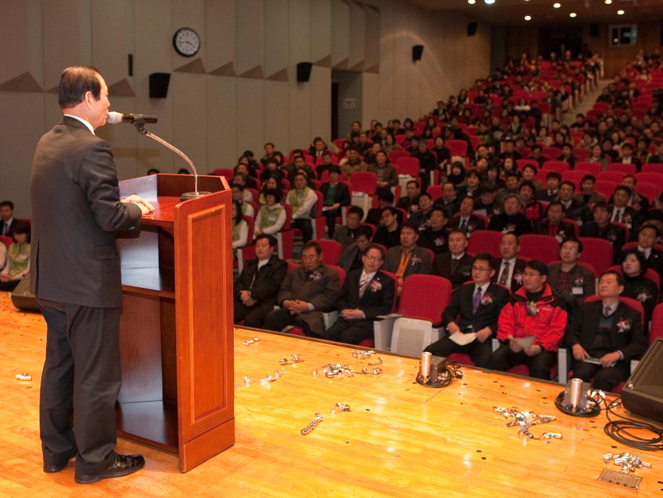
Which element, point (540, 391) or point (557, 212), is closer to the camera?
point (540, 391)

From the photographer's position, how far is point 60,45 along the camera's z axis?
7296mm

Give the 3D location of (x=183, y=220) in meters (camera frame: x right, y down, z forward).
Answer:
(-0.44, -0.09, 2.15)

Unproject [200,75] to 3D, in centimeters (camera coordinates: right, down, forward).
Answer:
(-170, -225, 924)

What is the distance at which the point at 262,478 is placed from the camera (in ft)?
7.61

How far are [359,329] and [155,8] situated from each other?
577 cm

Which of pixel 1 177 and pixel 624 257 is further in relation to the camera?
pixel 1 177

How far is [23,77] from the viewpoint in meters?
7.13

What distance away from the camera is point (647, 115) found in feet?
36.6

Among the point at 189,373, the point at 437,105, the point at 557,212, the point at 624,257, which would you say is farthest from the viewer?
the point at 437,105

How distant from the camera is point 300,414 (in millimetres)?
2851

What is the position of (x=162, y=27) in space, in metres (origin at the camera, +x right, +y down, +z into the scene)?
(-2.03, -2.66, 8.57)

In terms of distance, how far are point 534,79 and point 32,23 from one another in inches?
440

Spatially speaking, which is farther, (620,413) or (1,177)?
(1,177)

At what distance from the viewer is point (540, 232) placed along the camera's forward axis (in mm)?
6015

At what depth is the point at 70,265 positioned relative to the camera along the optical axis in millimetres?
2130

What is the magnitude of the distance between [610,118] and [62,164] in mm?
10324

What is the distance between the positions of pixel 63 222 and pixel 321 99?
9.83 metres

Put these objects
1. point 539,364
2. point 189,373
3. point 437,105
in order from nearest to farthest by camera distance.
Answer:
point 189,373 → point 539,364 → point 437,105

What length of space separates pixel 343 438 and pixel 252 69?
320 inches

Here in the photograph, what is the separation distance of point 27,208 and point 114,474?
5.81 m

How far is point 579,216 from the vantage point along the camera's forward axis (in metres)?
6.40

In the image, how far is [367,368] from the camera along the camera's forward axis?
338cm
